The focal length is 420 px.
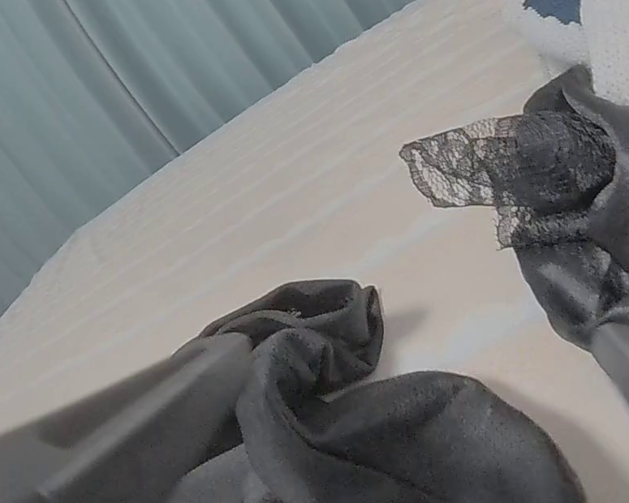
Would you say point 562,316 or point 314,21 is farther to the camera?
point 314,21

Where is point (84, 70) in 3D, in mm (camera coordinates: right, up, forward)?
(-845, 578, 1351)

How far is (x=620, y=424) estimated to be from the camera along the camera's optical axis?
3.47 inches

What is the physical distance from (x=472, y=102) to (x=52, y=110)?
1675 millimetres

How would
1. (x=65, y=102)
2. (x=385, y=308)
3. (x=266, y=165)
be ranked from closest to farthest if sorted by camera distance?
(x=385, y=308)
(x=266, y=165)
(x=65, y=102)

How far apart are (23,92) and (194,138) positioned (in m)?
0.724

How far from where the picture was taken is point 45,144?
1.539 m

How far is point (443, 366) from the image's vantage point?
140mm

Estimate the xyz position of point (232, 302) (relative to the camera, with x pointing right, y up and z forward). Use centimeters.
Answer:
(-5.2, -3.3, 27.7)

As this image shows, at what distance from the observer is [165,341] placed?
0.300m

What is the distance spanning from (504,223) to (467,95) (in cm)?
19.1

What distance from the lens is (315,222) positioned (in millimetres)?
287

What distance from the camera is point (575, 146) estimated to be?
0.297 ft

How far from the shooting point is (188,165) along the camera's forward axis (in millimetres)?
873

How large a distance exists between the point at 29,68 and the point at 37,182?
47.0cm

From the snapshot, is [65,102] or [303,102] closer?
[303,102]

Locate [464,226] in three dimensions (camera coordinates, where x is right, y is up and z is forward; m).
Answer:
(0.067, 0.009, 0.182)

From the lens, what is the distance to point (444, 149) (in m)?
0.110

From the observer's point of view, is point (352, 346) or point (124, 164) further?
point (124, 164)

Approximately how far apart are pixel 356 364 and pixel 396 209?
0.115 meters

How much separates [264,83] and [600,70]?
1.364 meters

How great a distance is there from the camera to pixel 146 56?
1.308 meters

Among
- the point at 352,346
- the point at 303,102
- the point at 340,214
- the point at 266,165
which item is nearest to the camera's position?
the point at 352,346
